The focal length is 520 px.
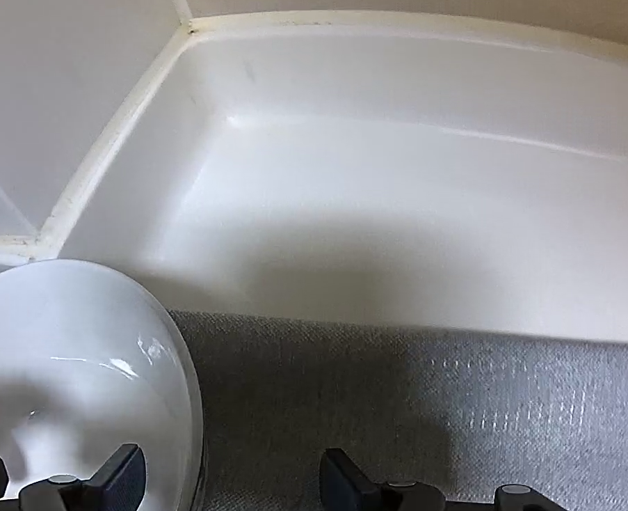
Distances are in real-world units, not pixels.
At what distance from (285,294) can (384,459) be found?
76 millimetres

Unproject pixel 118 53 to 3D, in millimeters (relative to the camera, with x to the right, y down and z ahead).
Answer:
(-78, -88, 197)

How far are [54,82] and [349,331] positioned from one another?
0.140 meters

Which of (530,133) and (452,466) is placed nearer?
(452,466)

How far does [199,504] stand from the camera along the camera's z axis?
0.151 meters

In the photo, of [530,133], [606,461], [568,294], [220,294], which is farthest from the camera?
[530,133]

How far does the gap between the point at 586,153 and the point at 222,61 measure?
184 mm

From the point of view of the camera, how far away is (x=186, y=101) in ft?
0.799

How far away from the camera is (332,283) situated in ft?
0.663

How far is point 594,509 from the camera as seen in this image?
0.135 metres

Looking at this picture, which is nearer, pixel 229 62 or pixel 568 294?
pixel 568 294

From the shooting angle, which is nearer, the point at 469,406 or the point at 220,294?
the point at 469,406

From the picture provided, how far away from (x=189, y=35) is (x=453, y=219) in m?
0.154

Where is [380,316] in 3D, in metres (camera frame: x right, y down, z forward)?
(0.024, 0.022, 0.189)

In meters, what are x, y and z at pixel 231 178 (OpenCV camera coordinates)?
(-0.039, -0.037, 0.247)

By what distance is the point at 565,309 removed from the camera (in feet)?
0.593

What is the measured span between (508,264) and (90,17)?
19.0cm

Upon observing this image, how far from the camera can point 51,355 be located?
0.497 feet

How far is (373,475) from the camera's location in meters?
0.152

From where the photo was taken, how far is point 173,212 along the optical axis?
0.776 feet

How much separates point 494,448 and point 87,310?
0.136 m

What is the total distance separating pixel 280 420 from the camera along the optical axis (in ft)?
0.544

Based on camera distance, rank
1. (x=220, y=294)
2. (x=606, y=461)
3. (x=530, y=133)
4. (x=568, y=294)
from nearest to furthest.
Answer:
(x=606, y=461)
(x=568, y=294)
(x=220, y=294)
(x=530, y=133)
